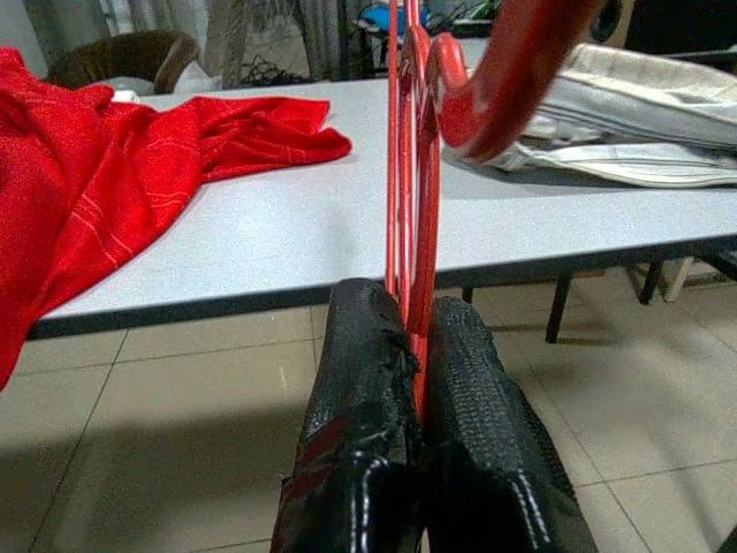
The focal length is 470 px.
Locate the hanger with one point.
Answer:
(410, 174)

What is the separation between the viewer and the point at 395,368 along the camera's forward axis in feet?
0.205

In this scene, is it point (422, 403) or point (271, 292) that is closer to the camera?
point (422, 403)

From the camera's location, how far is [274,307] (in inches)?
11.80

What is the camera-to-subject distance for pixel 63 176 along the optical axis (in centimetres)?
33.9

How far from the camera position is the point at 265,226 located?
370 mm

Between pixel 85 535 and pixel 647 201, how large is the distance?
1048 mm

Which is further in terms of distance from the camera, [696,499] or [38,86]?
[696,499]

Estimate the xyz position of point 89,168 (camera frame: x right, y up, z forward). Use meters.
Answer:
(-0.210, 0.082, 0.356)

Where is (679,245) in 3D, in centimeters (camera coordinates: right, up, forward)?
(22.7, 2.2, 33.4)

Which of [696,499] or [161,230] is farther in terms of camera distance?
[696,499]

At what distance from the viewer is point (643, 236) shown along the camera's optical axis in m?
0.339

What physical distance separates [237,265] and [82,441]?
100.0 cm

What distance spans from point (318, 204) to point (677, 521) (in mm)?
942

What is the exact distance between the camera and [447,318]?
79mm

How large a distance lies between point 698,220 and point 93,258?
0.433m

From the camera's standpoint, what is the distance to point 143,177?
0.409 meters

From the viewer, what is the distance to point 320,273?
12.17 inches
